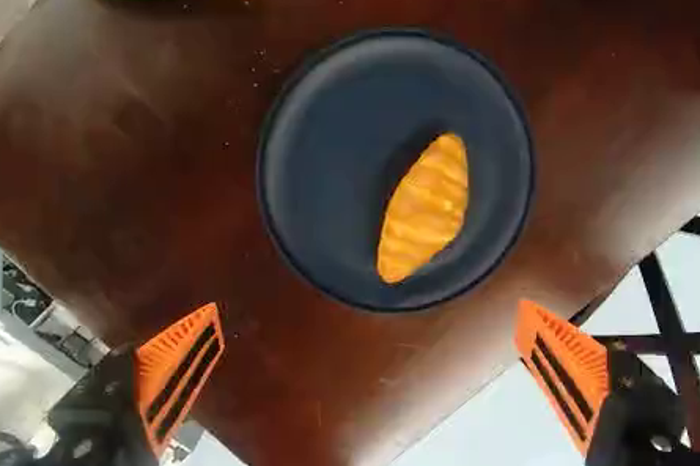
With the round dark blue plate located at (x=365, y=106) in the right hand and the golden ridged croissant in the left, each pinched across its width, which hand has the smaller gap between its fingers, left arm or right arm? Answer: left arm
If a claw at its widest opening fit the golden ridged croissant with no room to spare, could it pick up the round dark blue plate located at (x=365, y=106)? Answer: no
